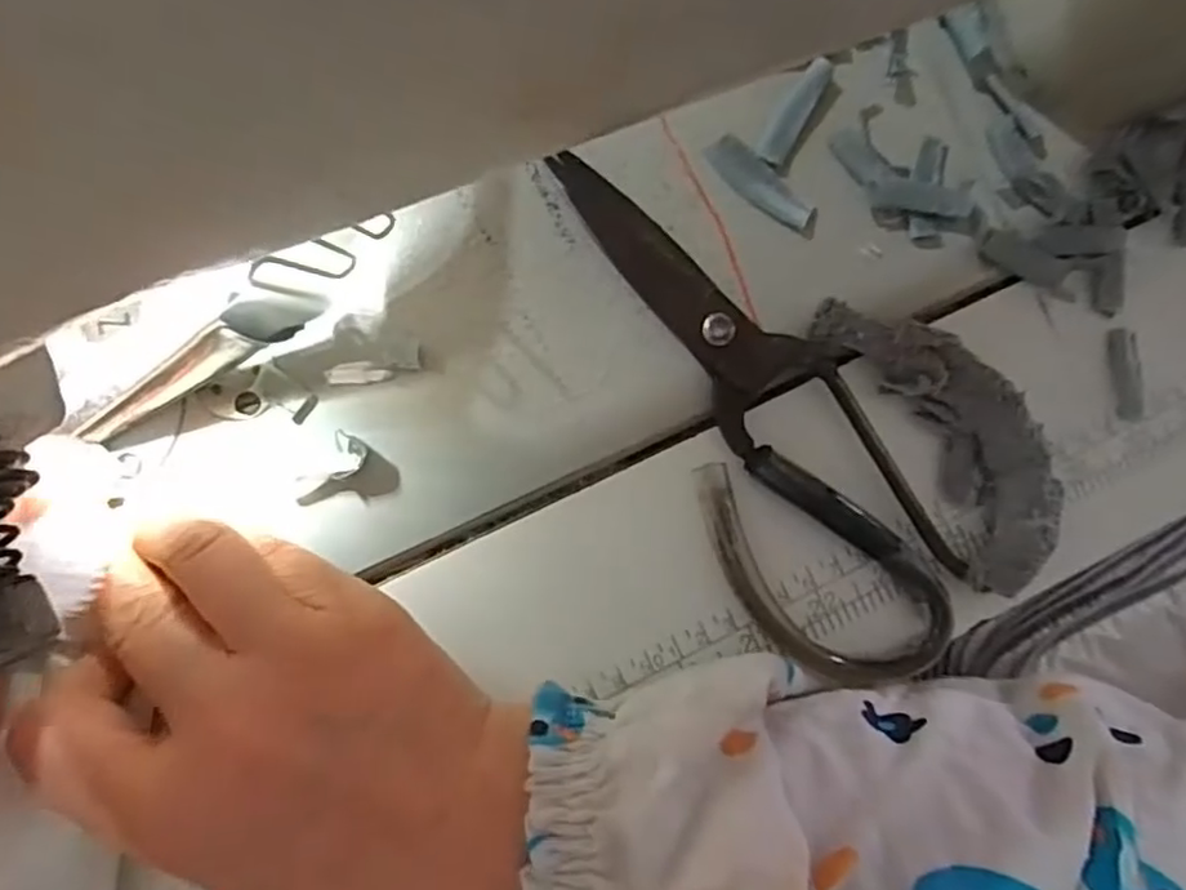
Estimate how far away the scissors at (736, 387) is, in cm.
24.9
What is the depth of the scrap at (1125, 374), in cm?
26.7
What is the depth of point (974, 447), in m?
0.242
